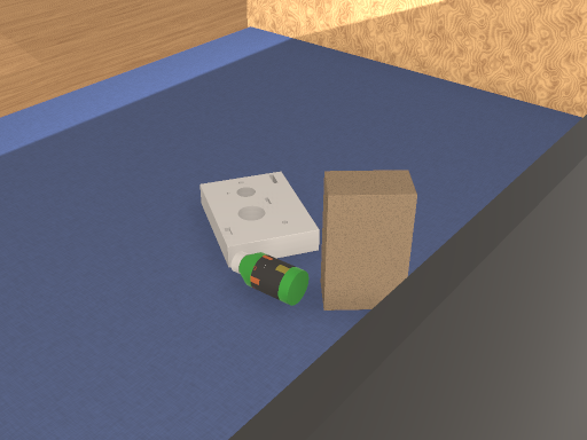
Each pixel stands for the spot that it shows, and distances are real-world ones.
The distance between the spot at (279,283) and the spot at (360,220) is 14.5 centimetres.
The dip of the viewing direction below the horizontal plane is 33 degrees.
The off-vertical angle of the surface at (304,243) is 0 degrees.
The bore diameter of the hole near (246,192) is 3.0 centimetres.
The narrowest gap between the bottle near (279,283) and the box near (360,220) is 1.8 centimetres.
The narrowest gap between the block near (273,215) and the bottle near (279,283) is 1.3 centimetres.
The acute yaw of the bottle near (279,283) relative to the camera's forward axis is 55 degrees.
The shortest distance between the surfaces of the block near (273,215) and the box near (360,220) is 7.4 centimetres.
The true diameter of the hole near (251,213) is 4.2 centimetres.
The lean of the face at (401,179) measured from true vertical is 90 degrees.
